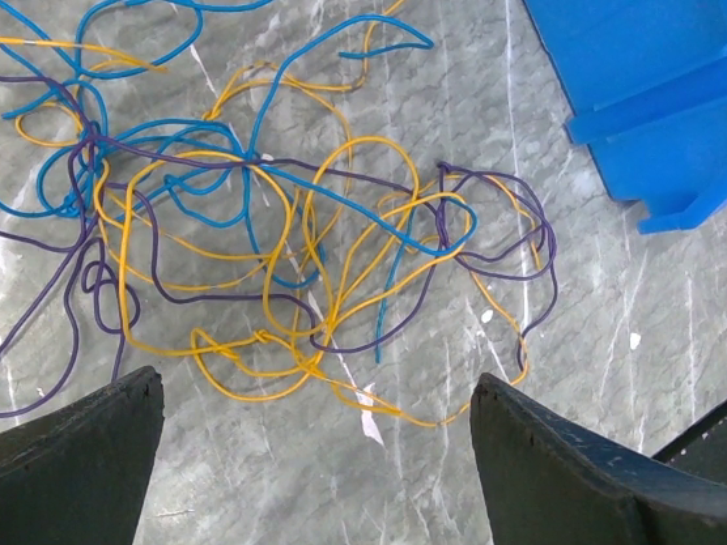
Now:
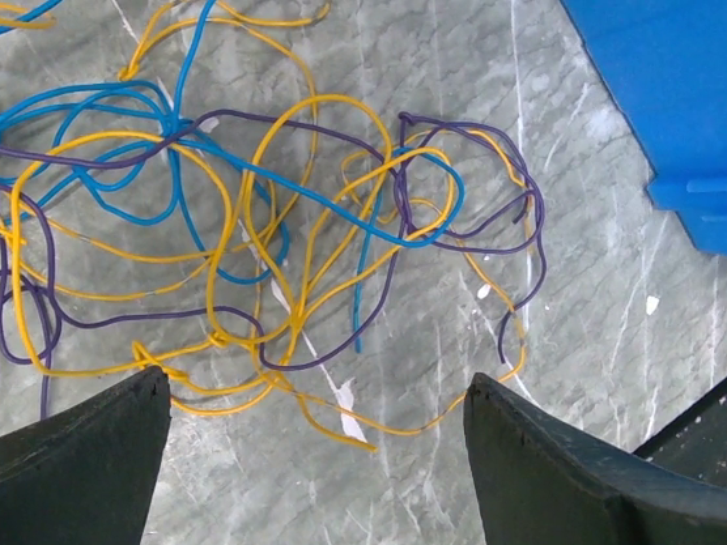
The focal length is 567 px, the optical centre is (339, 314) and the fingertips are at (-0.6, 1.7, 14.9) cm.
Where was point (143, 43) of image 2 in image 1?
[222, 96]
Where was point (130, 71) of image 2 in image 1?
[213, 113]
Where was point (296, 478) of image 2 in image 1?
[319, 472]
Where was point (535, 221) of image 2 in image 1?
[548, 252]
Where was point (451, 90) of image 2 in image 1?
[460, 148]
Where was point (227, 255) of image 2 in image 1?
[278, 262]
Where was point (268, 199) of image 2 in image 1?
[309, 224]
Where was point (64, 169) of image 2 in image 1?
[158, 182]
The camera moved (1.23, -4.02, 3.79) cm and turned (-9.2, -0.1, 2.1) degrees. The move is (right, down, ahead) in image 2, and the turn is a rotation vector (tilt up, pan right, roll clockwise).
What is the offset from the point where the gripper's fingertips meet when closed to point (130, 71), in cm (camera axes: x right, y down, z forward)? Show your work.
In image 1: (213, 113)
Lens distortion: small
Corrected for the turn = (213, 113) rotated by (9.2, 0.1, -2.1) degrees = (195, 9)
Parallax in x = 195 - 130 = 65 px
Pixels from centre = 195 - 339 = -144 px
Depth = (focal length * move right - pixels from centre * move ahead) / parallax = (567 * 1.23 - (-144) * 3.79) / 65 = (697.41 - (-545.76)) / 65 = 1243.17 / 65 = 19.1 cm
Right of the camera = (x - centre x) * depth / focal length = (130 - 339) * 19.1 / 567 = -7.0 cm
Down from the camera = (y - centre y) * depth / focal length = (71 - 314) * 19.1 / 567 = -8.2 cm
From the fingertips = (right, down, depth) - fingertips = (-7.0, -8.2, 19.1) - (-0.6, 1.7, 14.9) = (-6.4, -9.9, 4.2) cm
Between the fingers? no
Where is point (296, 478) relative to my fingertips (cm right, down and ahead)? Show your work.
In image 1: (319, 472)
Lens distortion: small
Corrected for the turn = (319, 472) rotated by (9.2, 0.1, -2.1) degrees = (325, 378)
Parallax in y = 378 - 478 = -100 px
Pixels from centre = 378 - 314 = 64 px
Depth = (focal length * move down - pixels from centre * move ahead) / parallax = (567 * (-4.02) - 64 * 3.79) / (-100) = (-2279.34 - 242.56) / (-100) = -2521.9 / (-100) = 25.2 cm
Right of the camera = (x - centre x) * depth / focal length = (296 - 339) * 25.2 / 567 = -1.9 cm
Down from the camera = (y - centre y) * depth / focal length = (478 - 314) * 25.2 / 567 = 7.3 cm
From the fingertips = (right, down, depth) - fingertips = (-1.9, 7.3, 25.2) - (-0.6, 1.7, 14.9) = (-1.3, 5.6, 10.3) cm
Between the fingers? no
